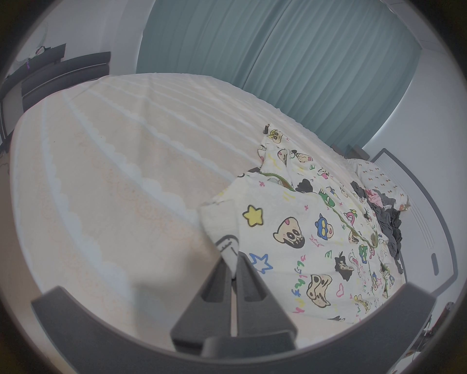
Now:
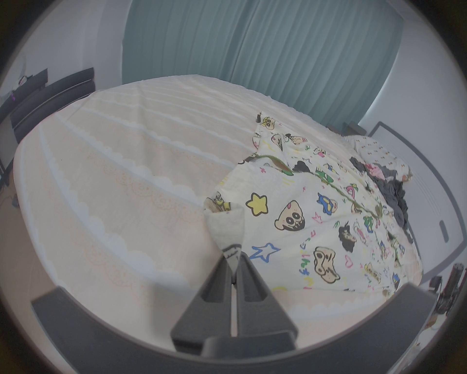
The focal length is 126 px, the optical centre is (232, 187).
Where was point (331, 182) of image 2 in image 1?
[333, 206]
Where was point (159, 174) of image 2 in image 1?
[150, 176]
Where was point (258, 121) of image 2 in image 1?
[265, 133]
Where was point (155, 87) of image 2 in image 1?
[167, 81]
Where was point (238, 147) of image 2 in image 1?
[241, 157]
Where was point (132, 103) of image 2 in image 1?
[139, 94]
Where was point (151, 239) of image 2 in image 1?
[129, 252]
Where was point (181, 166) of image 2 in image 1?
[175, 171]
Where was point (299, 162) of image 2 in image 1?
[304, 180]
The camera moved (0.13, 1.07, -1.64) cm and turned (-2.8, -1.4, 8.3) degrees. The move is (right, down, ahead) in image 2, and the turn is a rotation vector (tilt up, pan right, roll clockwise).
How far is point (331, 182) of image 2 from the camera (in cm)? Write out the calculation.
Same point in image 1: (333, 206)
Lens distortion: too large to triangulate
Estimated depth ≈ 22.6 cm
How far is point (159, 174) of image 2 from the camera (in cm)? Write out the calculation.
Same point in image 1: (150, 176)
Lens distortion: too large to triangulate
Estimated depth ≈ 13.7 cm
